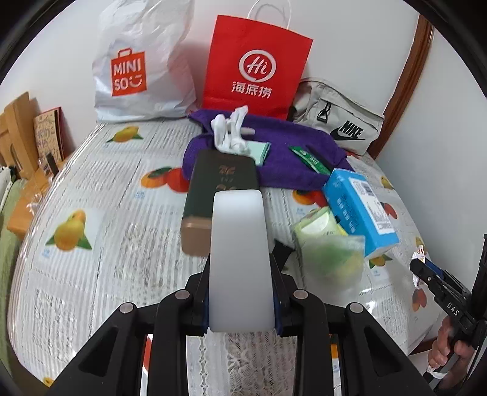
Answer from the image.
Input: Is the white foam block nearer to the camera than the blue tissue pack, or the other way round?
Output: The white foam block.
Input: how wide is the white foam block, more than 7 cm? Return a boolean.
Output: False
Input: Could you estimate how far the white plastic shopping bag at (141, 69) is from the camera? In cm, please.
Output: 23.9 cm.
